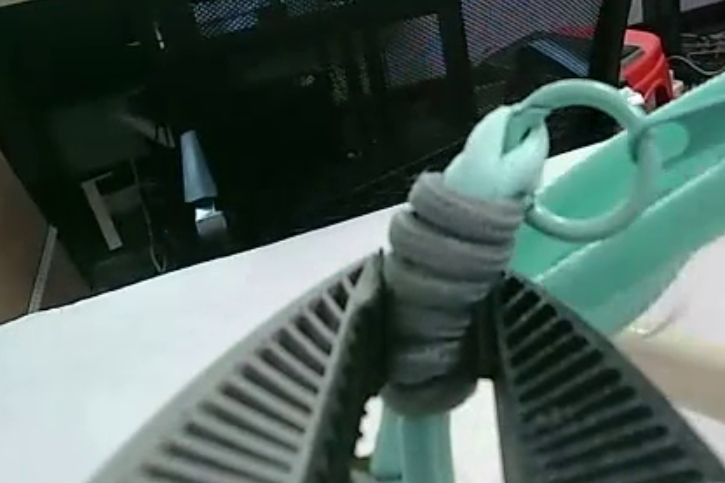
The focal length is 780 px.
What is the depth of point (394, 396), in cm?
11.9
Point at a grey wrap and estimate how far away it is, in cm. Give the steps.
Location: (452, 239)
Edges: (401, 411), (464, 197)
Size in the image = √((464 - 401)² + (411 - 197)²) = 223 px
Real size ≈ 3.4 cm
Depth = focal length · real size / size in the image = 780 · 3.4 / 223 = 11.9 cm
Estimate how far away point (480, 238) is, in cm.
11.8
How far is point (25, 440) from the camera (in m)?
0.420
